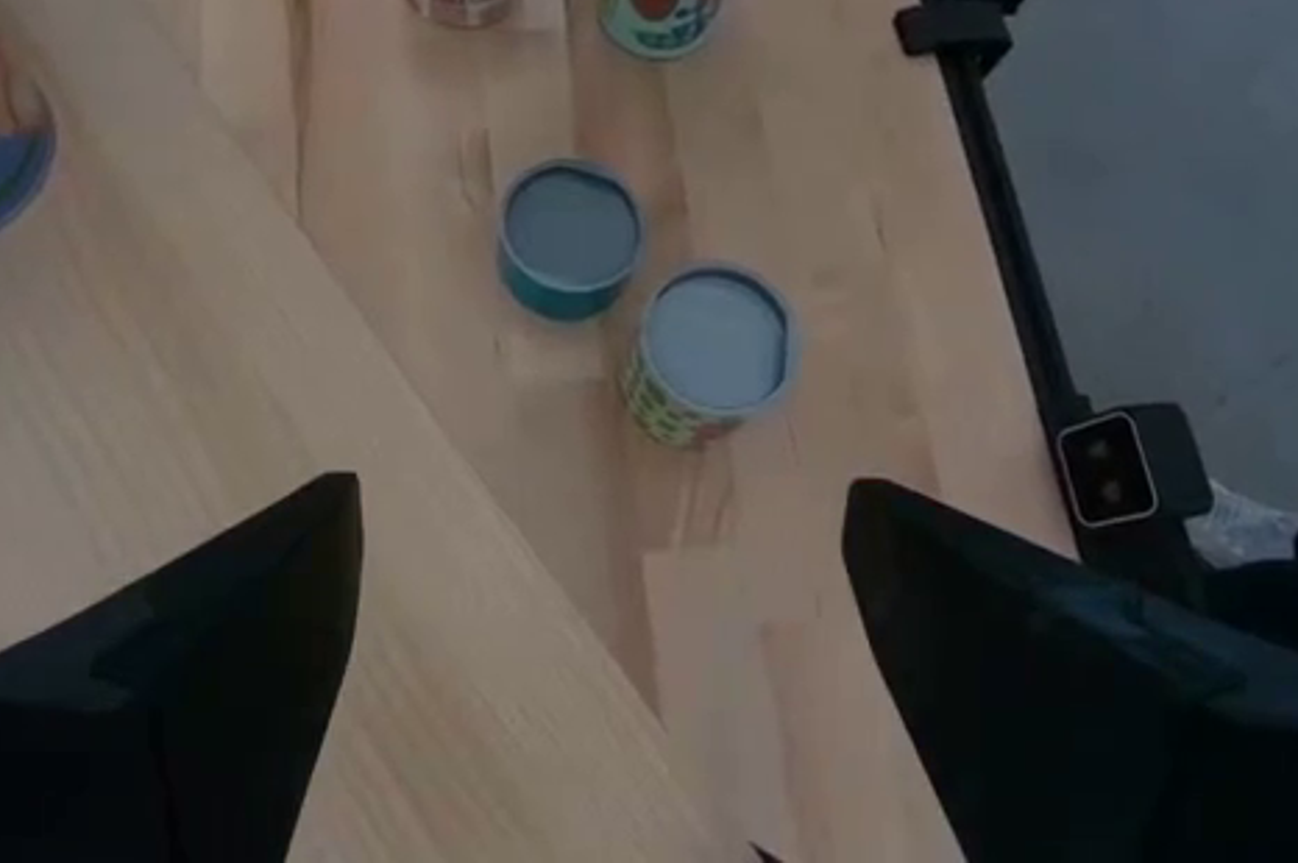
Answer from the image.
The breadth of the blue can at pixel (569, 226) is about 0.063 m.
